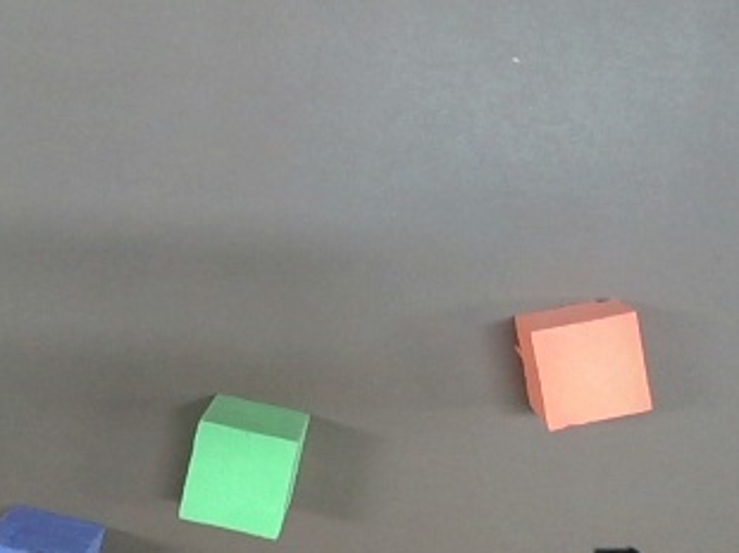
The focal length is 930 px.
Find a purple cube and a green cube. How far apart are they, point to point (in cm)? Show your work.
Purple cube: pixel (41, 530), depth: about 56.3 cm
Green cube: pixel (246, 468), depth: about 52.6 cm
Gap in the image plane: about 14.0 cm
Depth gap = 56.3 - 52.6 = 3.7 cm
Distance = sqrt(gap in the image plane^2 + depth gap^2) = sqrt(14.0^2 + 3.7^2) = 14.5 cm
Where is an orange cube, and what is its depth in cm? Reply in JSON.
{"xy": [585, 368], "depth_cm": 52.1}
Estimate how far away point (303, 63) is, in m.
0.565
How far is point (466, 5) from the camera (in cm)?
56.2
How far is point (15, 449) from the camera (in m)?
0.584
